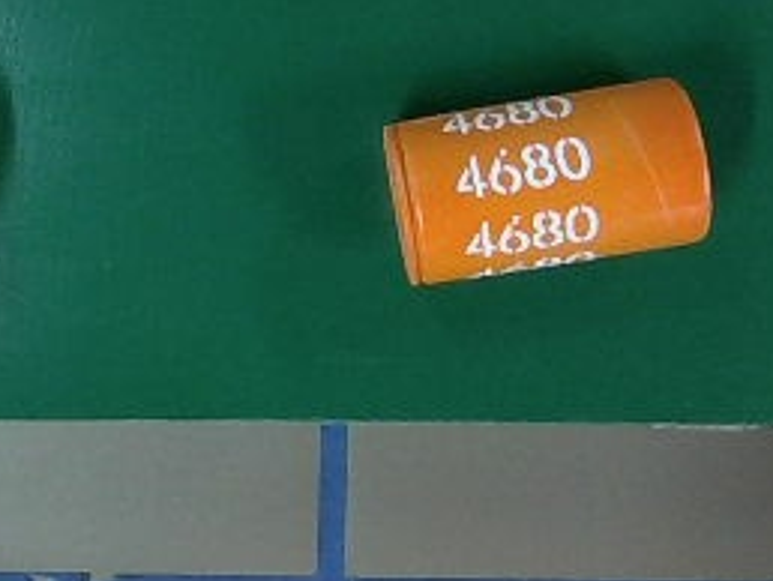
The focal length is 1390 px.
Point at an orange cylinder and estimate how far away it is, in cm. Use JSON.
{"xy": [594, 175], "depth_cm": 37.7}
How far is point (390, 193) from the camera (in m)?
0.41
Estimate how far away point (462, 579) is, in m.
0.51
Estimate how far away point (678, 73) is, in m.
0.40
